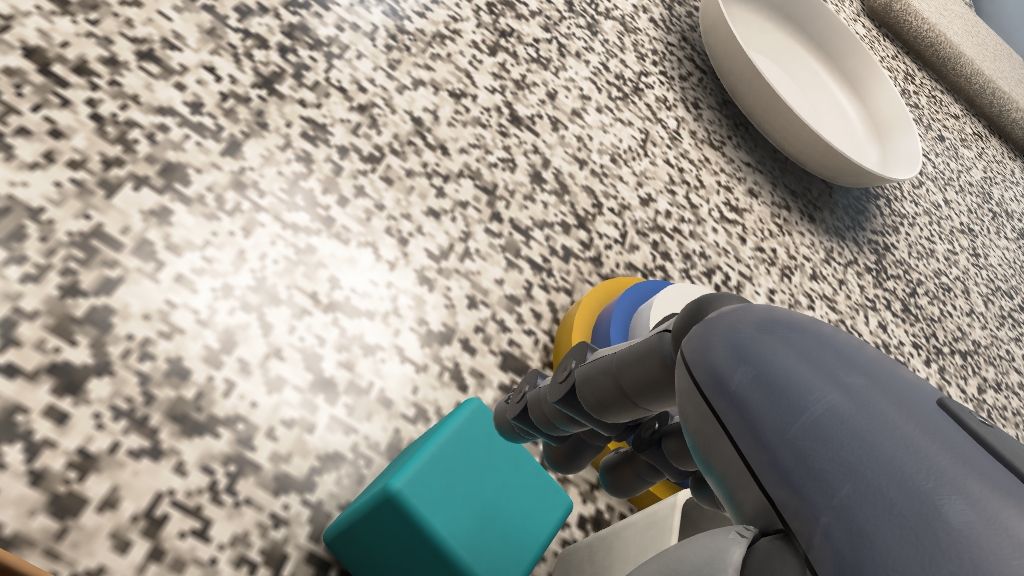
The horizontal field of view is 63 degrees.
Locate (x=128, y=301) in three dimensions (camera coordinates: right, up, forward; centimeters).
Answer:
(-12.5, -0.4, 27.2)

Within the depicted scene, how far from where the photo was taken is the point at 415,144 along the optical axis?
1.285 feet

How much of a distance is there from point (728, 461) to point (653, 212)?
37.8cm

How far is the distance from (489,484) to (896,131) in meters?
0.56

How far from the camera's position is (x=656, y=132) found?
52.8cm

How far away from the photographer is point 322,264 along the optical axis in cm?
32.4

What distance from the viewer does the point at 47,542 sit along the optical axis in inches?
8.81

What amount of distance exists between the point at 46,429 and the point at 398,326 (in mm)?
130

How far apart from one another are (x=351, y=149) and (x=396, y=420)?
12.7 centimetres

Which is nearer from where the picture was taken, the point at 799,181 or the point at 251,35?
the point at 251,35

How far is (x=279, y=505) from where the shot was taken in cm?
26.5

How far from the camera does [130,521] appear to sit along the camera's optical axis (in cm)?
23.8

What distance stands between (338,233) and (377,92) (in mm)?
92

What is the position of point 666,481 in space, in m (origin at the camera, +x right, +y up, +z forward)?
(0.065, -0.081, 0.350)

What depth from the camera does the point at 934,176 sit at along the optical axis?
0.79 metres

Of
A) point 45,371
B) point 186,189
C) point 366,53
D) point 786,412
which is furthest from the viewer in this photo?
point 366,53

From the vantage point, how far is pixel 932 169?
79.6cm

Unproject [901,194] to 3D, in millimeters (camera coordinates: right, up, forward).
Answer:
(334, 80, 716)

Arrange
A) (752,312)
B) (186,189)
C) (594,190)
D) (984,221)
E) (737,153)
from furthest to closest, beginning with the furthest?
(984,221) > (737,153) > (594,190) > (186,189) > (752,312)

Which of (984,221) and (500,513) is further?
(984,221)

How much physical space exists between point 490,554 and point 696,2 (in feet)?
1.83

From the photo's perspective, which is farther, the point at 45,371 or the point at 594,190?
the point at 594,190

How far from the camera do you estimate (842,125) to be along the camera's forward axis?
26.89 inches
